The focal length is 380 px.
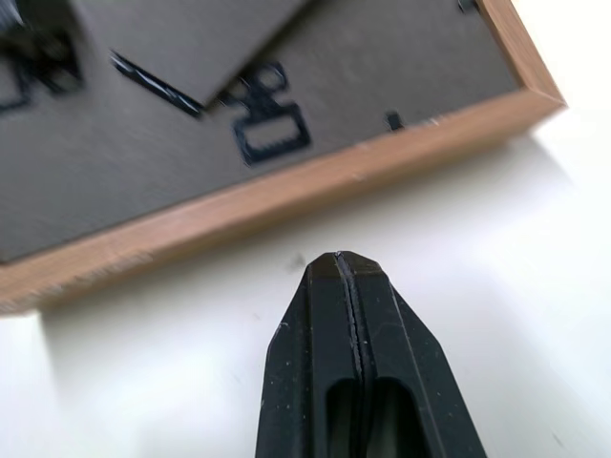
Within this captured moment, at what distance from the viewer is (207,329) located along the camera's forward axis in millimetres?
112

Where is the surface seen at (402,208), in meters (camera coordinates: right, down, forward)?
(0.034, -0.007, 0.127)

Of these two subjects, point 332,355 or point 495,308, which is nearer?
point 332,355

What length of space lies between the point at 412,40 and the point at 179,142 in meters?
0.086

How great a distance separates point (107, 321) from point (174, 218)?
0.041 meters

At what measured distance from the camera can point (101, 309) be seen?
0.115 metres

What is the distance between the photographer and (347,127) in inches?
4.62

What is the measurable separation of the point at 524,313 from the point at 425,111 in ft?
0.234

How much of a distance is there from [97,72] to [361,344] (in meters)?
0.110

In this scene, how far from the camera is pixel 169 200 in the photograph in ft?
0.353

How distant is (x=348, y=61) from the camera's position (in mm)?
124

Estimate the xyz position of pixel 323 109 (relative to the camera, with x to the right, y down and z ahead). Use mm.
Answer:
(7, -38, 118)

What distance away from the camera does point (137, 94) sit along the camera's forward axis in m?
0.113

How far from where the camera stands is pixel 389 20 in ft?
0.425

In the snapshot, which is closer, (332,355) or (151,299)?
(332,355)

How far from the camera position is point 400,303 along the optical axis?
74 millimetres

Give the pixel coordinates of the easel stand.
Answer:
[191,43]
